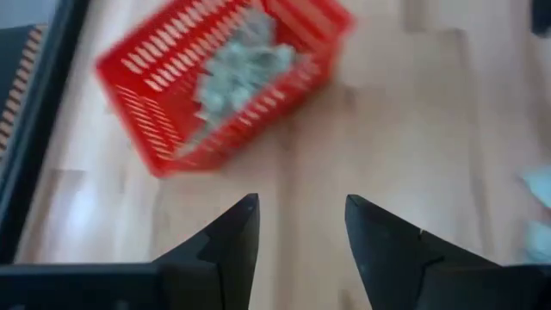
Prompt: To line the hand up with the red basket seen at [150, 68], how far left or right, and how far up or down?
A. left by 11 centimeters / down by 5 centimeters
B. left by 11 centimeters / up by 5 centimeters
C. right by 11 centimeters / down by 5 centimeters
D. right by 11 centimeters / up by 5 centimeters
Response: B

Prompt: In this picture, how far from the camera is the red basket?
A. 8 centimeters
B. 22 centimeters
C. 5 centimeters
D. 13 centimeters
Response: B

